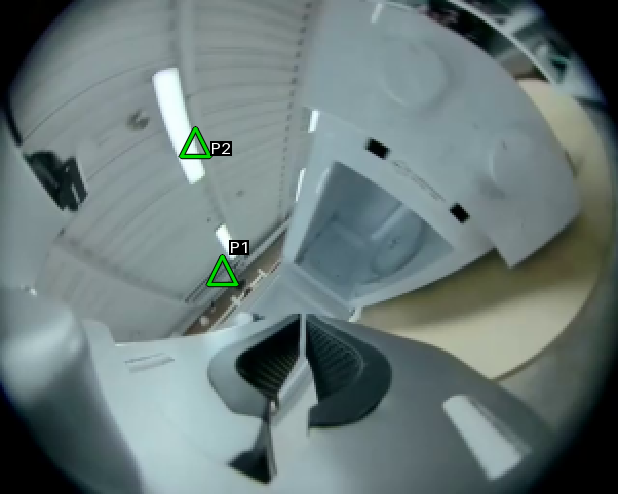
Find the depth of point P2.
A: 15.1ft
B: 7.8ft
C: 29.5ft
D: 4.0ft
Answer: D
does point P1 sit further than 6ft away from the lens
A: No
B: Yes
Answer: B
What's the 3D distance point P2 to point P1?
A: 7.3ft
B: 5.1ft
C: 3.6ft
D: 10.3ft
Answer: D
